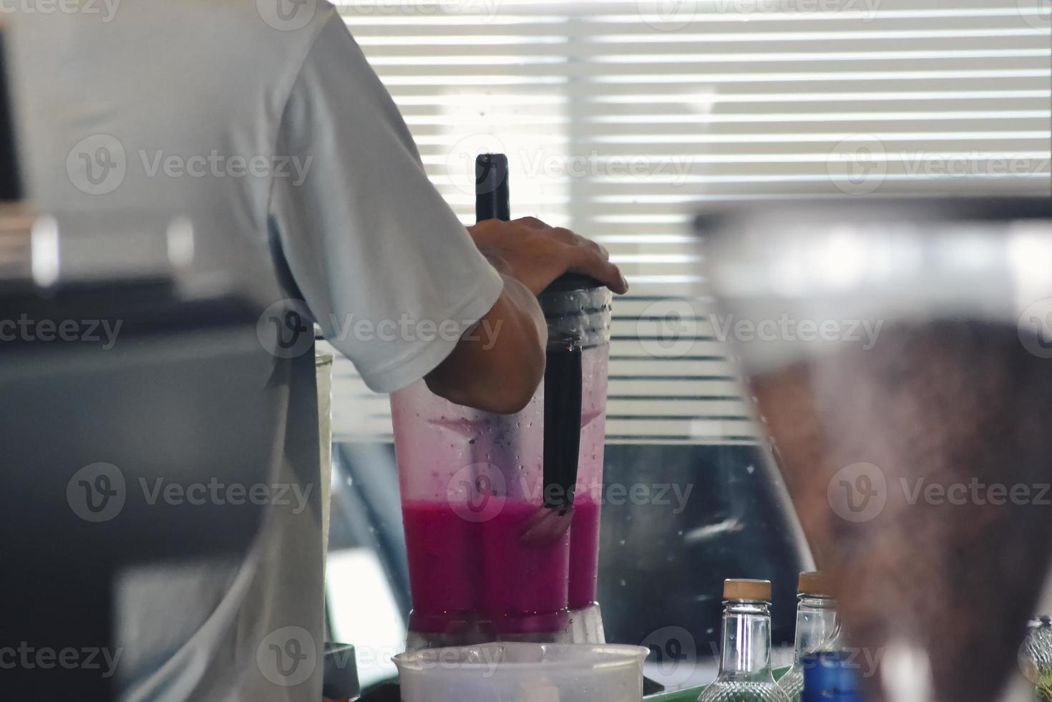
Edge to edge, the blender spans 17 cm.
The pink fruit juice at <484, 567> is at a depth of 144 cm.
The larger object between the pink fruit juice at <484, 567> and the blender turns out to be the blender.
